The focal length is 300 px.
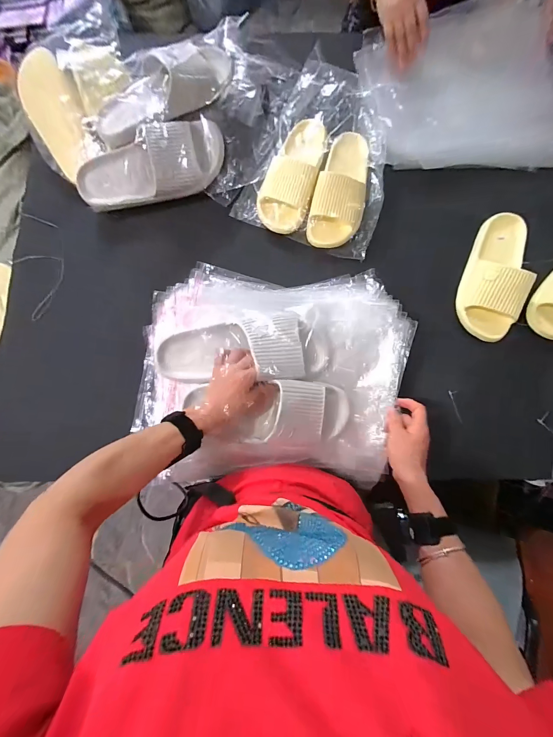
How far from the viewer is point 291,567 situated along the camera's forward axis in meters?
0.193

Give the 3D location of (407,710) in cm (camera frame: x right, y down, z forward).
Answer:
(6.2, 16.2, 14.1)

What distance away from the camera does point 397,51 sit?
0.637m

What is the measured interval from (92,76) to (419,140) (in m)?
0.641

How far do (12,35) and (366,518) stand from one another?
2.168 meters

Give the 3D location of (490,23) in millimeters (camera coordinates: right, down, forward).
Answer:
(481, -777, 669)

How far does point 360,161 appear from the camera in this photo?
60.2 cm

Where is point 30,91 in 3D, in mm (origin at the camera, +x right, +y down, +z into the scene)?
(-475, -535, 574)

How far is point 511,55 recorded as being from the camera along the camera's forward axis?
667 millimetres

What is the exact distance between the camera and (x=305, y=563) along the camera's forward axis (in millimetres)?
195

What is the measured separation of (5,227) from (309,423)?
0.782m

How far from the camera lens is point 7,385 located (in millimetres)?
580

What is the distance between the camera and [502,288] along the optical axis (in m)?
0.548

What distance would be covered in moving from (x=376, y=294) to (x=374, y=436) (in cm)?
23.9

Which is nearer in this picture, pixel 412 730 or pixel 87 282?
pixel 412 730

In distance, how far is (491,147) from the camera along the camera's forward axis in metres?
0.635

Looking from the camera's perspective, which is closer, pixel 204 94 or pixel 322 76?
pixel 204 94

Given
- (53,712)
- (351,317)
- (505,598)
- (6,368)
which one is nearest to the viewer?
(53,712)

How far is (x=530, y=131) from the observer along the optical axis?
0.646m

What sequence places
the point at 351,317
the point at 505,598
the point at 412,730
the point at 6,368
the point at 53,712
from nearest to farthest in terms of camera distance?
the point at 412,730 < the point at 53,712 < the point at 351,317 < the point at 6,368 < the point at 505,598

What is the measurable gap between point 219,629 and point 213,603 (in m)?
0.013

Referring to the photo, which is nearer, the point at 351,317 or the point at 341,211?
the point at 351,317

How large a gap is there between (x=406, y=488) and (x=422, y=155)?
647 mm
